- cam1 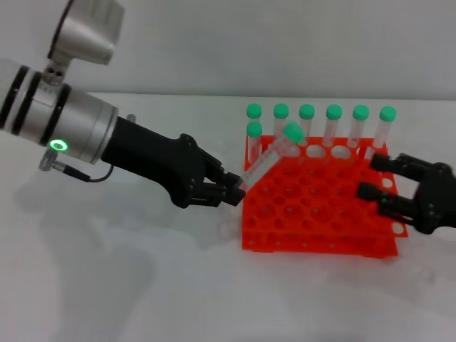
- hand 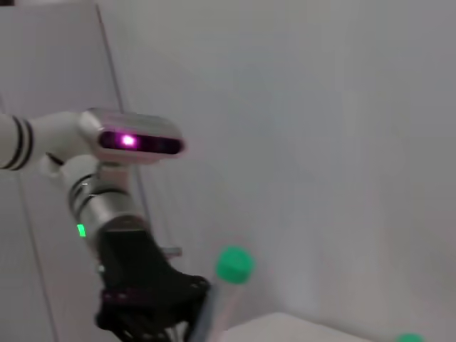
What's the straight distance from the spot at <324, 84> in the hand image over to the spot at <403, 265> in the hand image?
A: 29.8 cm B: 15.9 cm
A

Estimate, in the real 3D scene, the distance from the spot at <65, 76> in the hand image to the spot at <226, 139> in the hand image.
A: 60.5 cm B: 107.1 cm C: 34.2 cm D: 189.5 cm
A

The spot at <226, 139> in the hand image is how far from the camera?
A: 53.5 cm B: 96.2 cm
B

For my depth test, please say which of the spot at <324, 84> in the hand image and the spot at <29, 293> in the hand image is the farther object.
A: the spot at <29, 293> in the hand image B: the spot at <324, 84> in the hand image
A

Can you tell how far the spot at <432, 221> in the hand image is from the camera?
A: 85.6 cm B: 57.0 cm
B

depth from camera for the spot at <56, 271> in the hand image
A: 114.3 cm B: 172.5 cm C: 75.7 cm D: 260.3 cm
A

